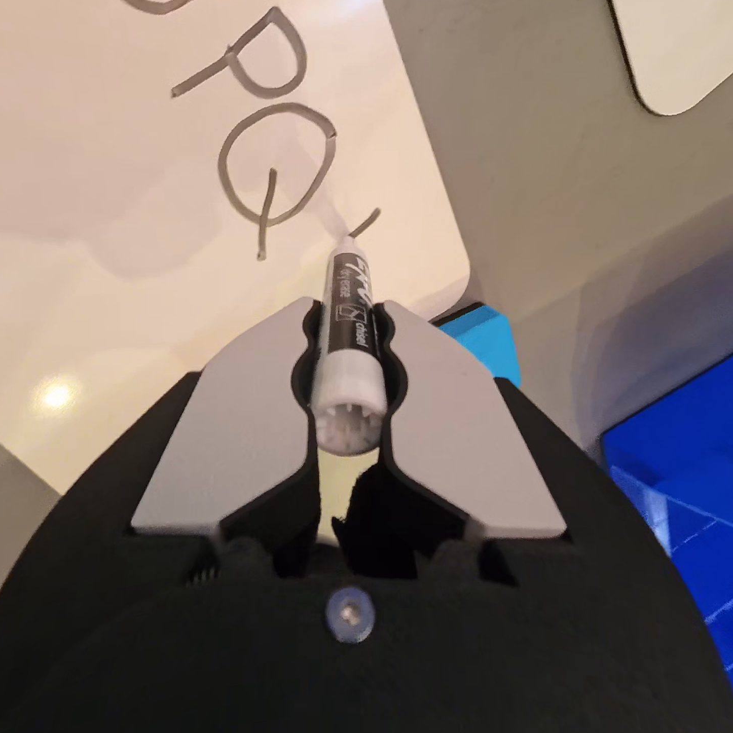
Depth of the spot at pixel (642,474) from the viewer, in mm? 267mm
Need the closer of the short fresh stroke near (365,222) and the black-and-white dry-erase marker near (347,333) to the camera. the black-and-white dry-erase marker
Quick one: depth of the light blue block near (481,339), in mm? 211mm
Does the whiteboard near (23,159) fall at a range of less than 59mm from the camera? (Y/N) N
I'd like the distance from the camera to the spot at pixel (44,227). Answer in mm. 145mm
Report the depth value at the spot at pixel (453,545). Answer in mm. 64mm
